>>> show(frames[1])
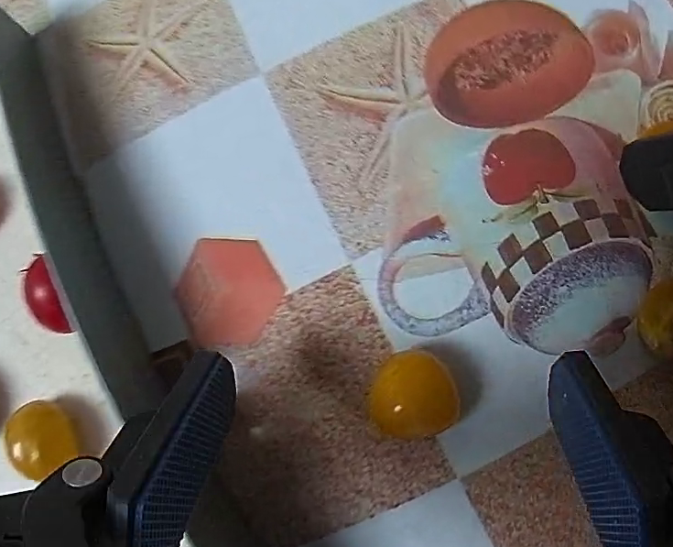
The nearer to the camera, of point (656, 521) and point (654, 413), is point (656, 521).
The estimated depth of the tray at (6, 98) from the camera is 138 mm.
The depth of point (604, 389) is 95 mm.
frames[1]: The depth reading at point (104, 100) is 169 mm.
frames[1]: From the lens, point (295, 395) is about 147 mm away.
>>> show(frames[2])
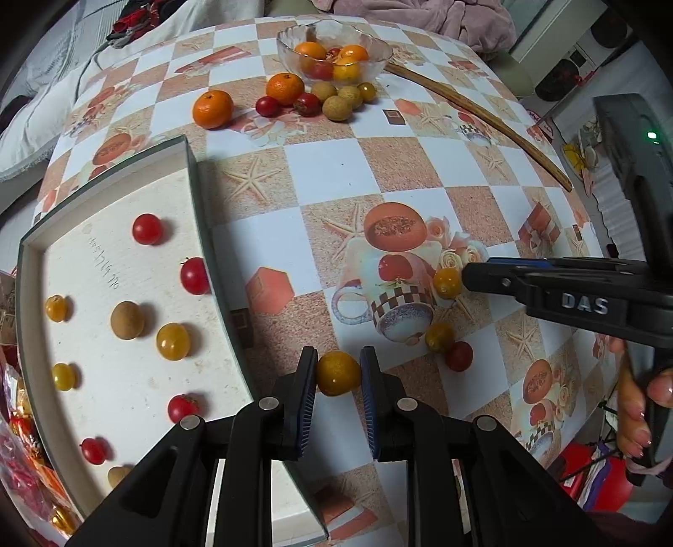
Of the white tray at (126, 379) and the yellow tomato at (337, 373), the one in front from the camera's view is the yellow tomato.
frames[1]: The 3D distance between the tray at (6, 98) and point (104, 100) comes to 37 mm.
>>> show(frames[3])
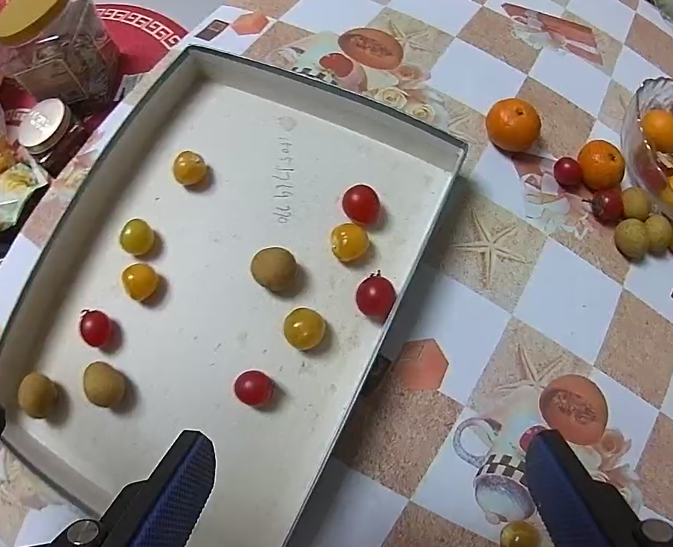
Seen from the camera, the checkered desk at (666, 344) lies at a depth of 262 mm.
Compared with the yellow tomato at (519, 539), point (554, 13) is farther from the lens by 142 mm.
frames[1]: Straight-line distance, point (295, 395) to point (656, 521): 98 mm.
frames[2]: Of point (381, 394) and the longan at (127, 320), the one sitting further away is the longan at (127, 320).
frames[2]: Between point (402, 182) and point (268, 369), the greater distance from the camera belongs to point (402, 182).
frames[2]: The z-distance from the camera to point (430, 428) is 61 mm.
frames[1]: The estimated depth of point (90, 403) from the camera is 151 mm.
